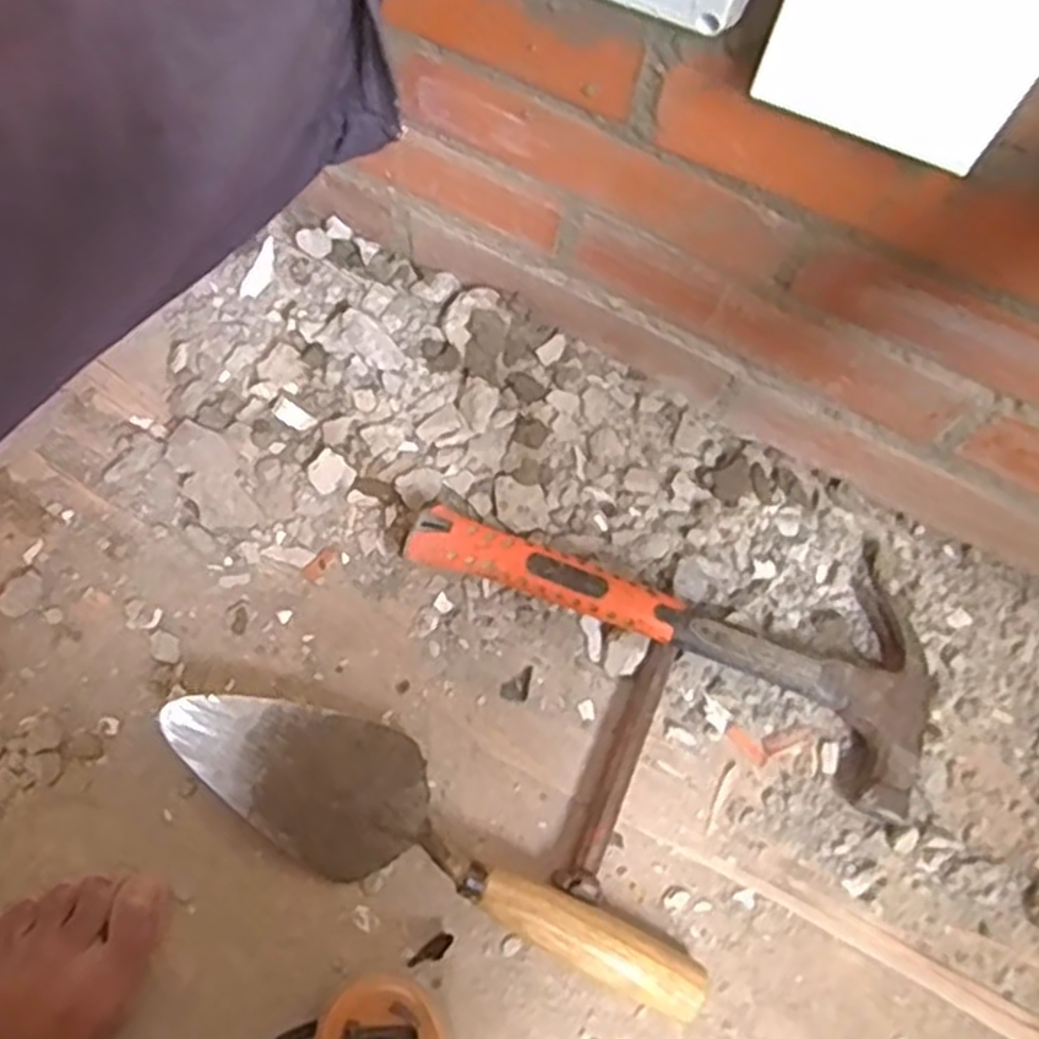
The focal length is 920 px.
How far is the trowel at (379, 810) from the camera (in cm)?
49.8
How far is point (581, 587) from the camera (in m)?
0.521
